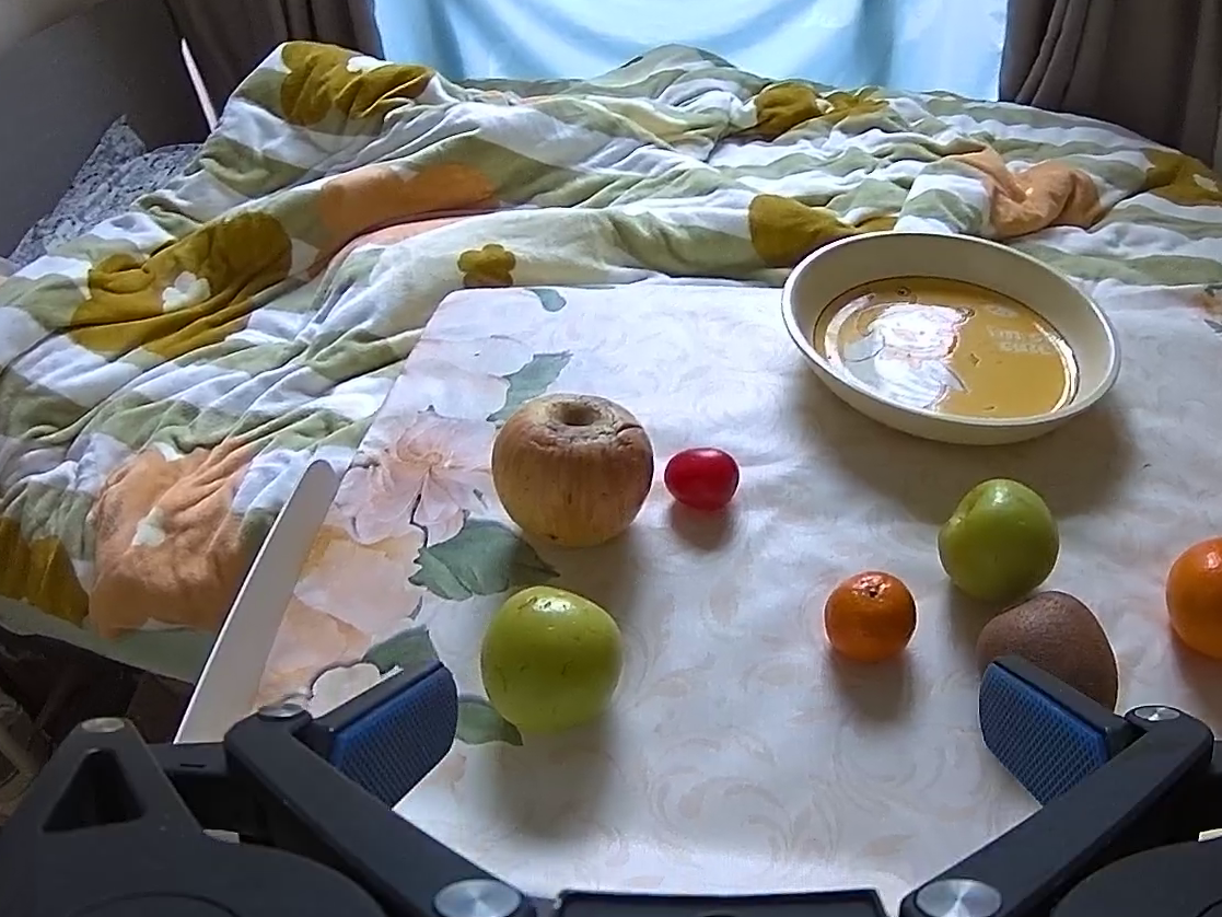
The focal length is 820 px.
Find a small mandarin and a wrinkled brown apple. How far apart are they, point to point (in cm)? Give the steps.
Small mandarin: pixel (870, 614), depth ≈ 30.4 cm
Wrinkled brown apple: pixel (572, 483), depth ≈ 32.4 cm
Difference in the image plane ≈ 12.6 cm
Depth difference = 32.4 - 30.4 = 2.0 cm
Total distance = sqrt(difference in the image plane^2 + depth difference^2) = sqrt(12.6^2 + 2.0^2) = 12.8 cm
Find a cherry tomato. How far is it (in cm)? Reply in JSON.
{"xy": [700, 477], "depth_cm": 36.8}
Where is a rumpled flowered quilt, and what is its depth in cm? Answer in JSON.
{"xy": [282, 286], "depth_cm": 89.4}
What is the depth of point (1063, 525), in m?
0.367
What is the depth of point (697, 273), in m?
0.868
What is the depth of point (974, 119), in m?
1.201
